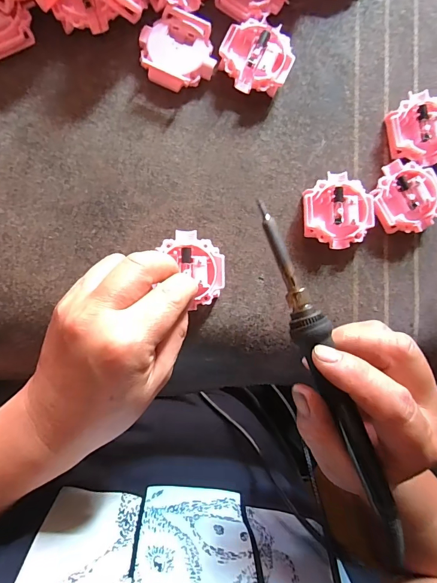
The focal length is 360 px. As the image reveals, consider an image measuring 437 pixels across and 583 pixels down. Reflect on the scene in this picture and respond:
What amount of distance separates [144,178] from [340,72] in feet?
0.580

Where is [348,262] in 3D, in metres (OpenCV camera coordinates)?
(0.101, -0.023, 0.279)

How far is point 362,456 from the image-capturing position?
19.4cm

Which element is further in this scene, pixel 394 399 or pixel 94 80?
pixel 94 80

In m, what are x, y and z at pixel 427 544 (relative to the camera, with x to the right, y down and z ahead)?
(0.166, 0.200, 0.285)

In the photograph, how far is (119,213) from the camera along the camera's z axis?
0.264 meters

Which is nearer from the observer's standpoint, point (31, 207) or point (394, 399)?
point (394, 399)

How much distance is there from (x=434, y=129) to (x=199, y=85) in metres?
0.182

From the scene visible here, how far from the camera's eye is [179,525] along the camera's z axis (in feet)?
0.857

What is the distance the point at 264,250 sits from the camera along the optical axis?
0.273 m

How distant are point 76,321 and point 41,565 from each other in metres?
0.154

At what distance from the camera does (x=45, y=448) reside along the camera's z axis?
209mm

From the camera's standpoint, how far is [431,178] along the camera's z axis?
10.78 inches

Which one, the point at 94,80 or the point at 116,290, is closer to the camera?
the point at 116,290

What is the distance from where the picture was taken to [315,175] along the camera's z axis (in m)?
0.280

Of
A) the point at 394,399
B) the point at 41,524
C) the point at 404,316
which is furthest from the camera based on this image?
the point at 404,316

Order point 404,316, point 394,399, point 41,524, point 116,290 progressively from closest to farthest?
point 394,399 < point 116,290 < point 41,524 < point 404,316

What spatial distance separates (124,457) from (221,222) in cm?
22.0

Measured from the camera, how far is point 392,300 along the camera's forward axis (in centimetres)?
28.1

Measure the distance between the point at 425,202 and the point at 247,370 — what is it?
0.187 m

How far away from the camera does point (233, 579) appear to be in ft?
0.752

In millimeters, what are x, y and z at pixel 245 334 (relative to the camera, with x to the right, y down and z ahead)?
(21, 33, 271)

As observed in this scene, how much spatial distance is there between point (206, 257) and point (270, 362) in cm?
9.7
